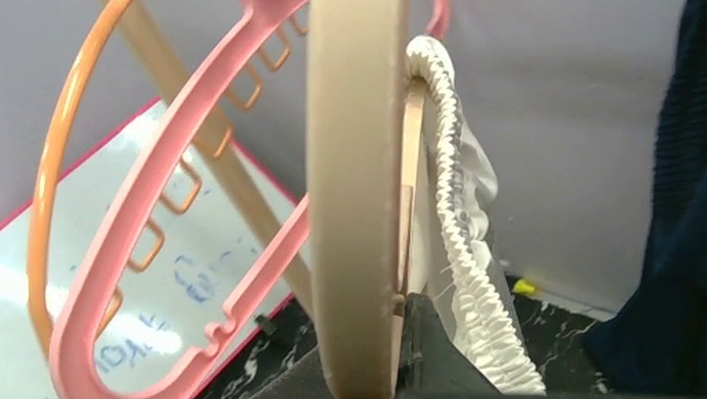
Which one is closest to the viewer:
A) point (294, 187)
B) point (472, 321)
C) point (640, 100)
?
point (472, 321)

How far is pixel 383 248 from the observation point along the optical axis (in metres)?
0.065

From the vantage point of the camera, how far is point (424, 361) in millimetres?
94

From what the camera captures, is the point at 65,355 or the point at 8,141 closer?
the point at 65,355

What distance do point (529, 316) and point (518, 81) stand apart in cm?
28.5

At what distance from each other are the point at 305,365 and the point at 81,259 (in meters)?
0.715

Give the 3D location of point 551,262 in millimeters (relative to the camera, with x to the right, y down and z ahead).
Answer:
(230, 73, 665)

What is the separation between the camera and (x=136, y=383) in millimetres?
726

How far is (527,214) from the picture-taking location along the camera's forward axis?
0.641m

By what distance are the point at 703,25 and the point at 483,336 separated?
7.68 inches

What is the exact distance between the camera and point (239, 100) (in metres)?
0.837

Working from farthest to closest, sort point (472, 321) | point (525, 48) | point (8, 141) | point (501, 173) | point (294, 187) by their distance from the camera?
point (294, 187), point (8, 141), point (501, 173), point (525, 48), point (472, 321)

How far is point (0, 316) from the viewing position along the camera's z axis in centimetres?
70.9

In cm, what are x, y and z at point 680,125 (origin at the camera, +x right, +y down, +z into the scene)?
(16.4, -3.8, 28.3)

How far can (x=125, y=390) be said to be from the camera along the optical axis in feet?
2.370

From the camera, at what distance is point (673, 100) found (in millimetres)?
284

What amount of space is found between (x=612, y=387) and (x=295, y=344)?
393mm

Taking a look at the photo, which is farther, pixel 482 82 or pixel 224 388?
pixel 224 388

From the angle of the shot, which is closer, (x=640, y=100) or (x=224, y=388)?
(x=640, y=100)

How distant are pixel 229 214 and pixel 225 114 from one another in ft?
0.548

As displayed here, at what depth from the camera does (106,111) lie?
2.633 feet

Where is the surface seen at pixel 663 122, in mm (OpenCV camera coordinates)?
(158, -40, 289)

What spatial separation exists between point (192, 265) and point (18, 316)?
19.4cm
